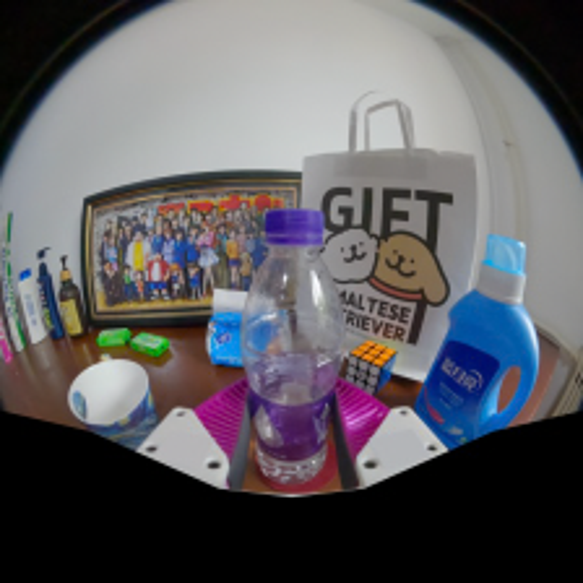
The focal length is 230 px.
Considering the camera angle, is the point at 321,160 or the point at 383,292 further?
the point at 321,160

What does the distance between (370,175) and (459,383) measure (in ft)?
0.964

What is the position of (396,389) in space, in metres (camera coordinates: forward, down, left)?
(0.299, 0.152, -0.160)

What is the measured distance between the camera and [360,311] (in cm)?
34.9

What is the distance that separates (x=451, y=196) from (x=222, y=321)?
0.375 meters

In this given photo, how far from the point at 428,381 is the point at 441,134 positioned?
0.872 meters

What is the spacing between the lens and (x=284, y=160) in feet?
1.645

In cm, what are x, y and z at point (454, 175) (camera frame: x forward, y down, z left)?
(20.0, -14.3, -20.1)

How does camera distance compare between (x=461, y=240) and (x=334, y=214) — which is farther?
(x=334, y=214)

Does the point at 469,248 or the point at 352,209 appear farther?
the point at 352,209

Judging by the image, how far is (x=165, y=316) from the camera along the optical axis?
45.3cm

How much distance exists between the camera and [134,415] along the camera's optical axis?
4.66 inches

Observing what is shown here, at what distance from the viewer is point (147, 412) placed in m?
0.136

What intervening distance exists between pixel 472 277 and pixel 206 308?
0.496m

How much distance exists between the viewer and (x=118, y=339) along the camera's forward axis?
36.3 cm

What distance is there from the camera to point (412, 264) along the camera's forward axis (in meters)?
0.273

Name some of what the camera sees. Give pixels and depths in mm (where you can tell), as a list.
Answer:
- label [482,365]
- brown wooden table [178,389]: 287 mm
- purple cap [295,227]: 94 mm
- small colour cube puzzle [373,365]: 278 mm

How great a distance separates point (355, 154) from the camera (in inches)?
11.55
